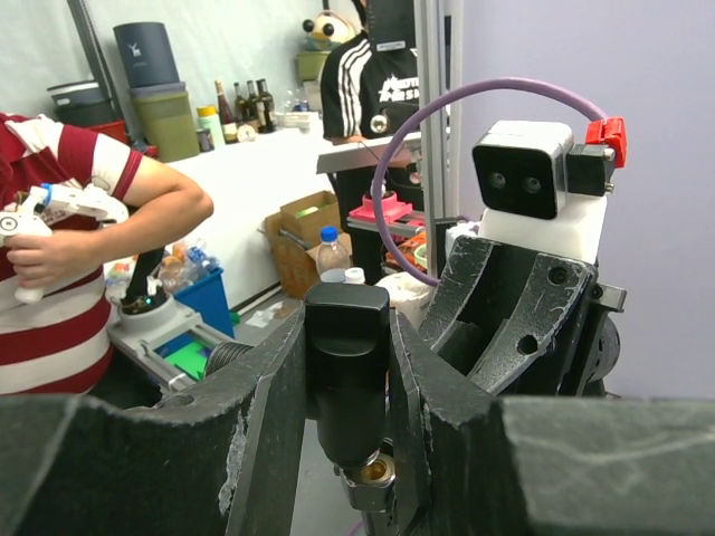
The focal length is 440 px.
Input: Which is nearest the camera out of the point at [623, 20] and the point at [261, 414]? Tell me briefly.
Output: The closer one is the point at [261, 414].
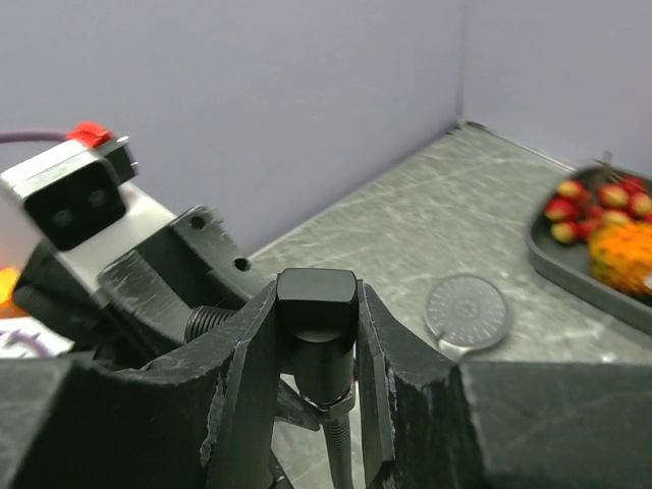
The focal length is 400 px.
Input: Which is nearest the camera out of the point at [321, 381] and the point at [497, 419]? Tell me briefly.
Output: The closer one is the point at [497, 419].
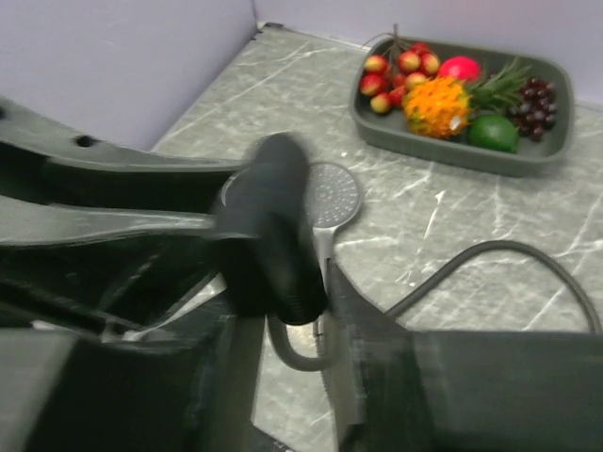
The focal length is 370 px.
Input: Which is nearest the camera out of the point at [29, 306] and the point at [550, 294]? Tell me briefly.
Output: The closer one is the point at [29, 306].
